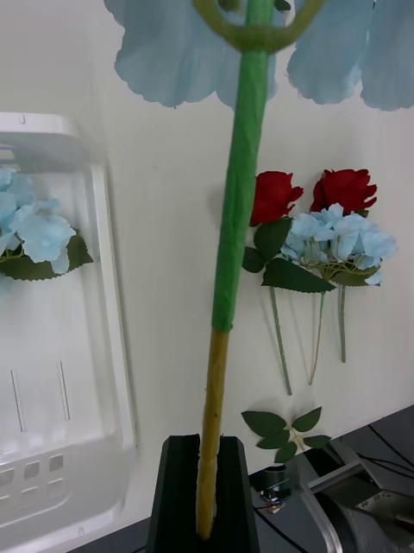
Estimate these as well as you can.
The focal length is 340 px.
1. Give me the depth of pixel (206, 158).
439 millimetres
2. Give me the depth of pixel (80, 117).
378 millimetres
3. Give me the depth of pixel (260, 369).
507 millimetres
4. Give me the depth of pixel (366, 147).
538 millimetres
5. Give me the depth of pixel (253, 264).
471 millimetres
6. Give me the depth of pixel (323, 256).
448 millimetres
